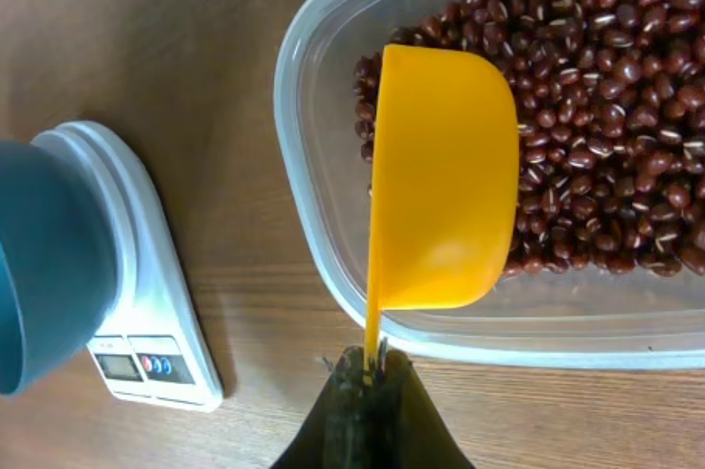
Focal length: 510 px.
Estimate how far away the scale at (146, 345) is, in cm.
37.4
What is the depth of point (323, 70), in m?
0.164
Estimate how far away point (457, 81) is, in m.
0.111
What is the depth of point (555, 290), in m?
0.158
